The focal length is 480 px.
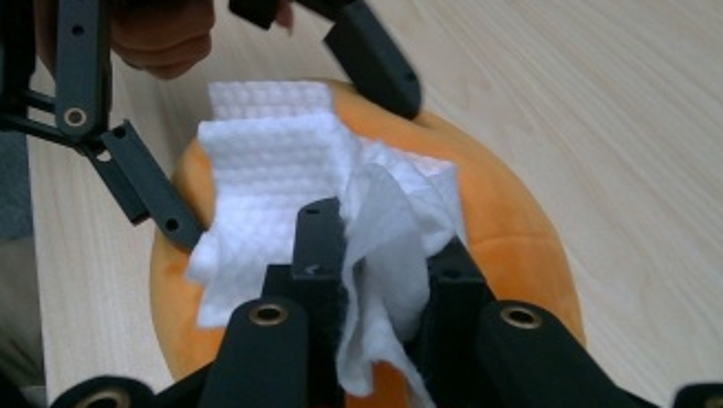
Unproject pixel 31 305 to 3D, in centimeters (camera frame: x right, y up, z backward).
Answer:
(-19.9, -6.1, -27.1)

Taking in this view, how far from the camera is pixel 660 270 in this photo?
0.729 ft

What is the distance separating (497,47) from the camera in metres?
0.31

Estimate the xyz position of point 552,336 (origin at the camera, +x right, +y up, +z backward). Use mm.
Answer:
(25, -18, -67)

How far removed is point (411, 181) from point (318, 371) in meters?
0.04

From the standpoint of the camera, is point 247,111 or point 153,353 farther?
point 153,353

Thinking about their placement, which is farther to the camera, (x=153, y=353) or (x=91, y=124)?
(x=153, y=353)

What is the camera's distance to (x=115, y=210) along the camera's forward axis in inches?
9.00

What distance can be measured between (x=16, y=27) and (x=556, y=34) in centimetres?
30.2

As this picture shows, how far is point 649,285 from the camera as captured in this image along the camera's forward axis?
21.8 centimetres

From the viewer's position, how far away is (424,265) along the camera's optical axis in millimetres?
80

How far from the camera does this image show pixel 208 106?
0.27m

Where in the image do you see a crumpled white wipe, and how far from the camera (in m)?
(294, 170), 0.103 m

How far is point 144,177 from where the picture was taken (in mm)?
121

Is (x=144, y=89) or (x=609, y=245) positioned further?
(x=144, y=89)

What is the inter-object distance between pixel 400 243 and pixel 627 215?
0.658ft

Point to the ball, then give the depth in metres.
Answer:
(501, 237), 0.108 metres

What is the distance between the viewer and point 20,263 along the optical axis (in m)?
0.29

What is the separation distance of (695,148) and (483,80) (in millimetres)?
114
